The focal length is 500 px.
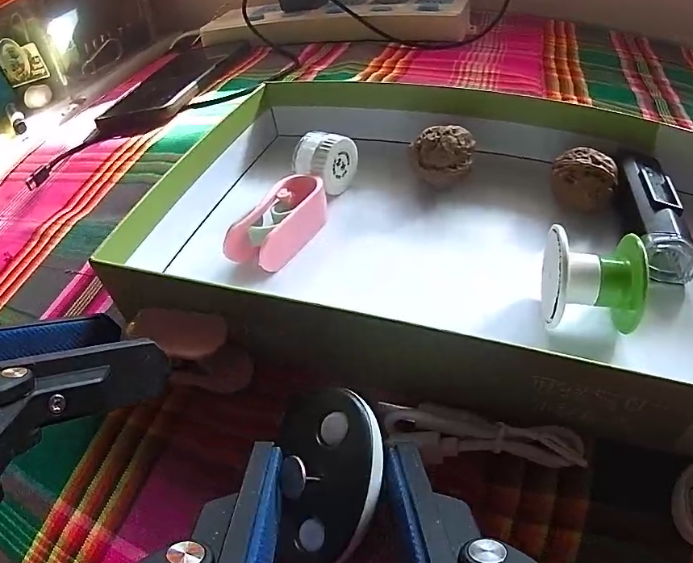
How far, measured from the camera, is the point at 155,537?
4.94 inches

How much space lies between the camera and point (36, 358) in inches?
4.32

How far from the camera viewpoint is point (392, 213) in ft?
0.698

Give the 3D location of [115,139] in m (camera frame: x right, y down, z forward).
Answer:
(-0.166, -0.107, 0.325)

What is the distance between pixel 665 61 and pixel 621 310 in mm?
347

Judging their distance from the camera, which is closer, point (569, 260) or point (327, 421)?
point (327, 421)

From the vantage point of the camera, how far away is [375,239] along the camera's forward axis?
203 mm

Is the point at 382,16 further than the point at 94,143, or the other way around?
the point at 382,16

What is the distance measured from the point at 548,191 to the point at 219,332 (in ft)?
0.513

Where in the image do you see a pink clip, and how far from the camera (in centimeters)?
[281,225], 18.9 centimeters

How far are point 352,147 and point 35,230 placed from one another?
0.644ft

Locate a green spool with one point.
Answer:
(594, 277)

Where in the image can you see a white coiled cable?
(485, 439)

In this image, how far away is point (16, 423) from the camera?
8.8 cm

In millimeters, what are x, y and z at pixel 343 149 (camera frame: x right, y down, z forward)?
(-1, -59, 215)

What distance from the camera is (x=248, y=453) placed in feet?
0.469

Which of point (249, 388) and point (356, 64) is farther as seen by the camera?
point (356, 64)

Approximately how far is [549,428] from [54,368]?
13.6 cm

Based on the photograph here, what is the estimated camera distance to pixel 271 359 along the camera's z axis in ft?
0.533

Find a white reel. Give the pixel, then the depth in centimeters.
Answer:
(329, 160), 21.0 centimeters

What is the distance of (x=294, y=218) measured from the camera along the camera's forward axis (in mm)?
194
